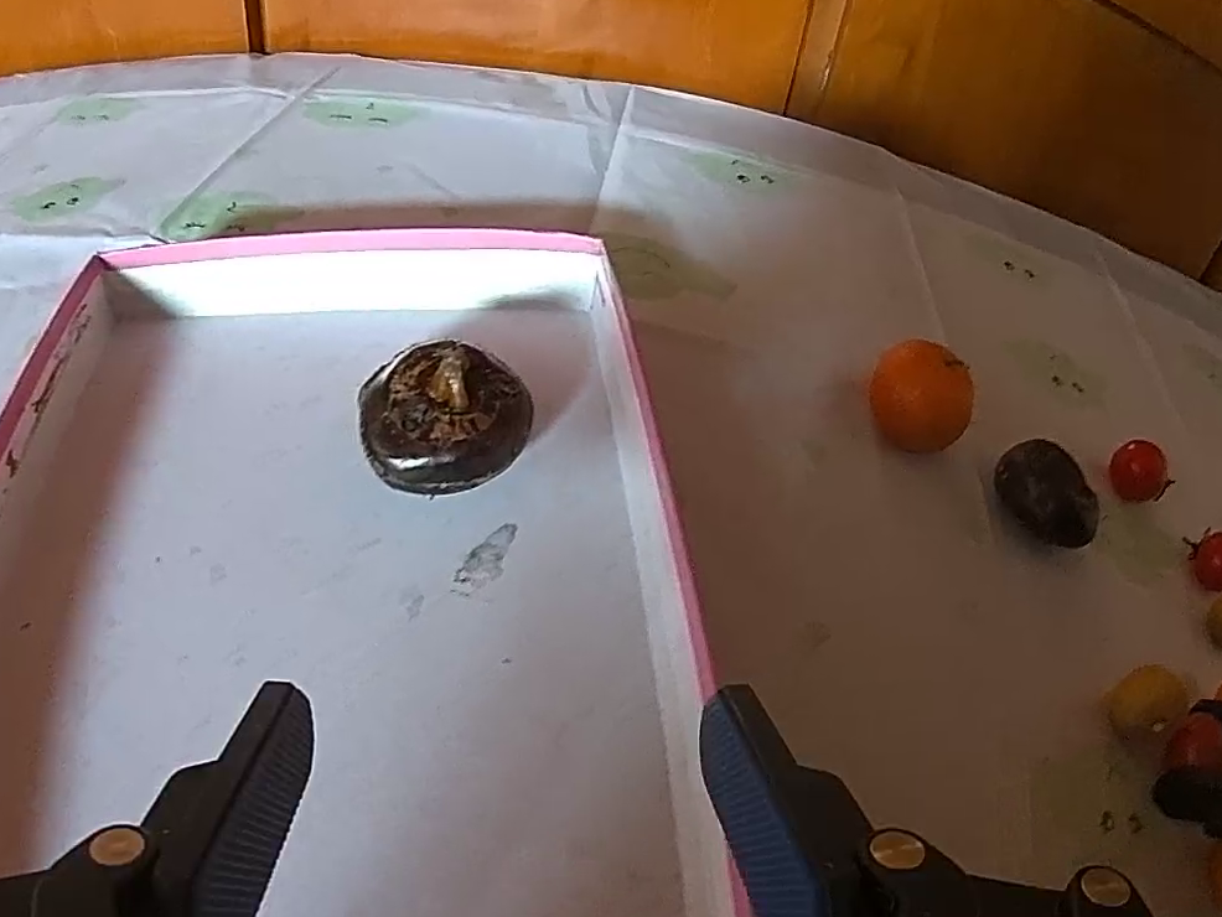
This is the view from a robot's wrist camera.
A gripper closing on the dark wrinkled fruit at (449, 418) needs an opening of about 5 cm.
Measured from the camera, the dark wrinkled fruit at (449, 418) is 20 cm away.
